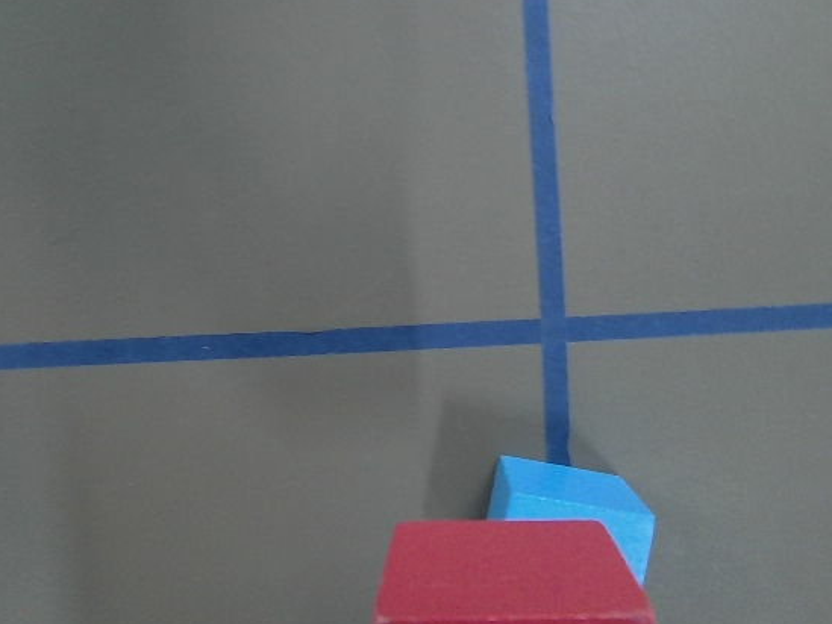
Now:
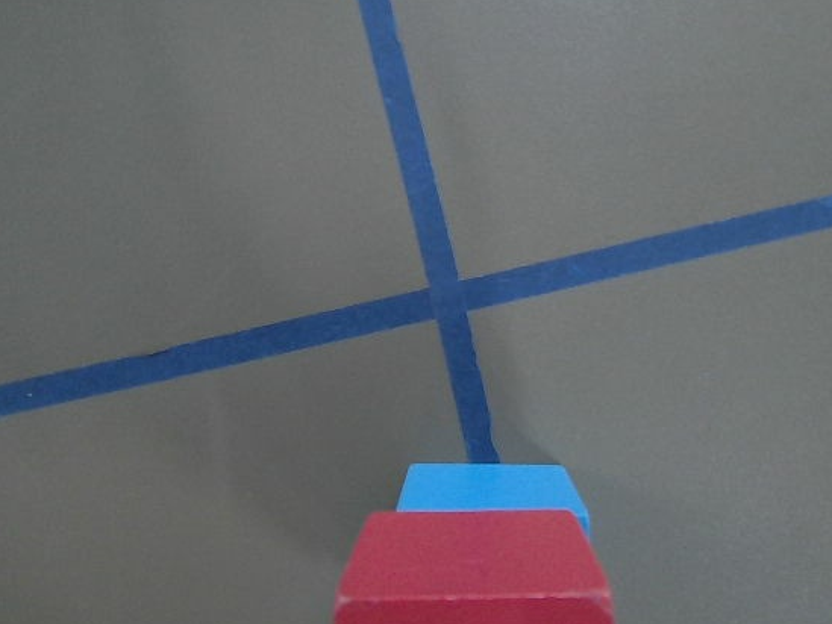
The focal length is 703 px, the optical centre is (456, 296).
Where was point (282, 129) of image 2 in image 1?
[447, 173]
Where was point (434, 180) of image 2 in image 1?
[559, 235]
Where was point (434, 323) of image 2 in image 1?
[539, 347]
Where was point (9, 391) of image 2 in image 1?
[191, 342]
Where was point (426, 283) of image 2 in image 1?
[539, 315]
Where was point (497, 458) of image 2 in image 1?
[569, 461]
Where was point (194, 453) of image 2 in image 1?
[331, 417]
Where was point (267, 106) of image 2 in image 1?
[439, 153]
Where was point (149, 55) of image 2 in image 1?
[352, 95]
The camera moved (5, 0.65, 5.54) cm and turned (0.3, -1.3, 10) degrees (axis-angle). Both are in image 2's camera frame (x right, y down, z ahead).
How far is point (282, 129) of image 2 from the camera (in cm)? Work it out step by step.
Match in image 1: (447, 173)
Lens distortion: small
Corrected for the turn = (447, 173) rotated by (-0.3, 1.3, -10) degrees = (442, 179)
Parallax in x = 442 − 282 = 160 px
Pixels from centre = 442 − 456 = -14 px
Depth = (focal length × move right − pixels from centre × move ahead) / parallax = (703 × 5 − (-14) × 5.54) / 160 = (3515 − (-77.56)) / 160 = 3592.56 / 160 = 22.5 cm
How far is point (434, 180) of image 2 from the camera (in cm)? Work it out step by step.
Match in image 1: (559, 235)
Lens distortion: small
Corrected for the turn = (559, 235) rotated by (-0.3, 1.3, -10) degrees = (563, 220)
Parallax in x = 563 − 434 = 129 px
Pixels from centre = 563 − 456 = 107 px
Depth = (focal length × move right − pixels from centre × move ahead) / parallax = (703 × 5 − 107 × 5.54) / 129 = (3515 − 592.78) / 129 = 2922.22 / 129 = 22.7 cm
